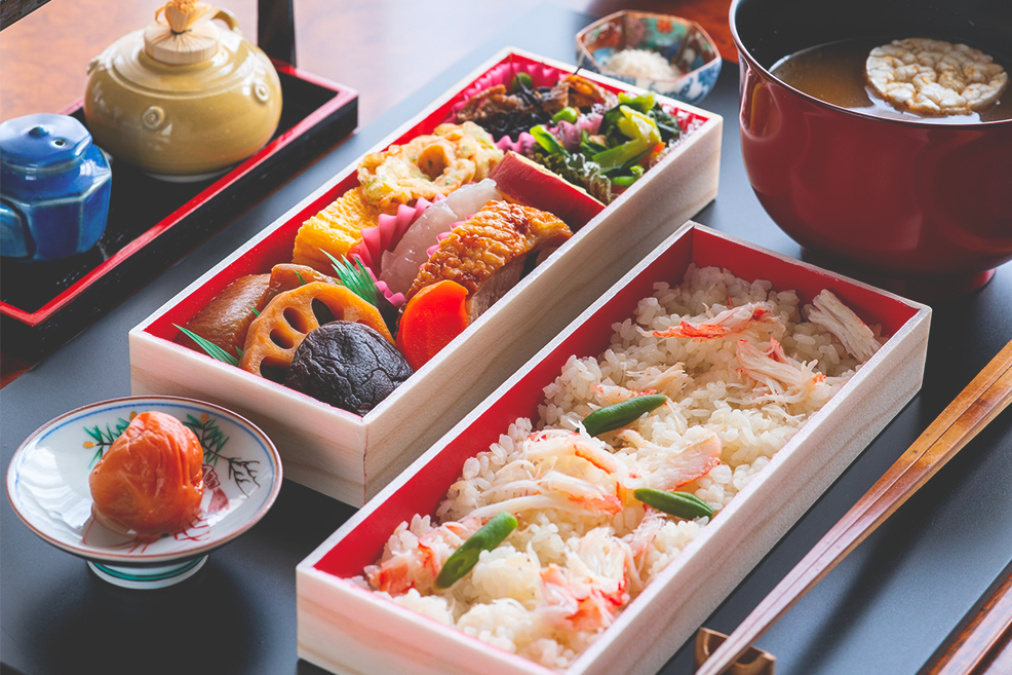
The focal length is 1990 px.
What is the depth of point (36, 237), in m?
0.696
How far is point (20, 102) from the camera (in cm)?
85.8
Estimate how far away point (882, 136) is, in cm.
65.5
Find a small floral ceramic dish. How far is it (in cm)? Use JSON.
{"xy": [130, 554], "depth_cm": 57.6}
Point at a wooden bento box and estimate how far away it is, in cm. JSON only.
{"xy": [469, 357], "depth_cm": 65.4}
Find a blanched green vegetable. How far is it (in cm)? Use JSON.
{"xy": [620, 413], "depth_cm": 63.5}
